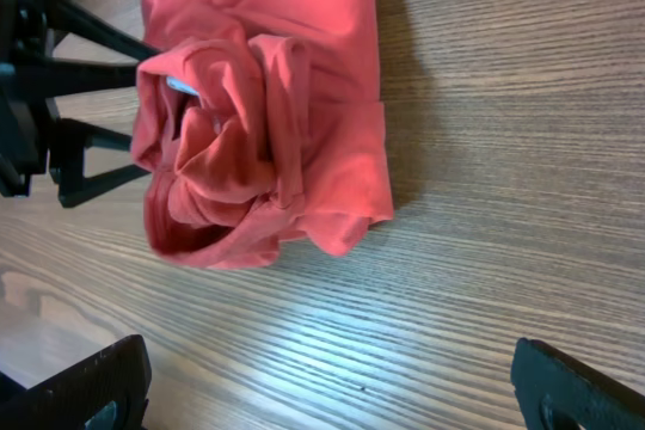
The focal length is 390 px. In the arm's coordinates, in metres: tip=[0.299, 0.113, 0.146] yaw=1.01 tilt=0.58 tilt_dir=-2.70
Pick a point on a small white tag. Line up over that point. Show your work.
Small white tag: pixel (173, 83)
Spot straight below the gripper: (467, 243)
Error right in the picture ≈ -0.134 m
Error up in the picture ≈ 0.089 m
Picture right, in the arm's axes = (cos(yaw), sin(yaw)) = (cos(1.01), sin(1.01)) = (0.532, 0.847)
Picture up, in the arm's axes = (-sin(yaw), cos(yaw)) = (-0.847, 0.532)
Move = error right · picture right + error up · picture up = -0.134 · (0.532, 0.847) + 0.089 · (-0.847, 0.532) = (-0.147, -0.066) m
New position = tip + move = (0.299, 0.113) + (-0.147, -0.066) = (0.152, 0.047) m
Distance to move = √((-0.147)² + (-0.066)²) = 0.161 m
Lined up before moving (within 0.02 m)? 0.161 ≥ 0.02, so no
